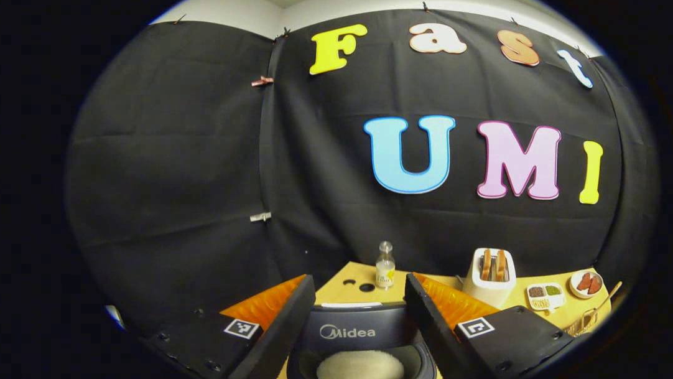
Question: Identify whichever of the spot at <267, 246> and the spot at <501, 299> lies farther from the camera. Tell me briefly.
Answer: Farther: the spot at <267, 246>

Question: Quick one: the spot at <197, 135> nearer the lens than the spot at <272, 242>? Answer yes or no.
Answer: yes

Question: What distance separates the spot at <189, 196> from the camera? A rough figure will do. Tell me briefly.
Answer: Roughly 61 cm.

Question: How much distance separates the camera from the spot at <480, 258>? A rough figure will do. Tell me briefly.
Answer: About 42 cm from the camera.

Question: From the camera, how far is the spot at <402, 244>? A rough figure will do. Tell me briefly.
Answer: Depth: 69 cm.

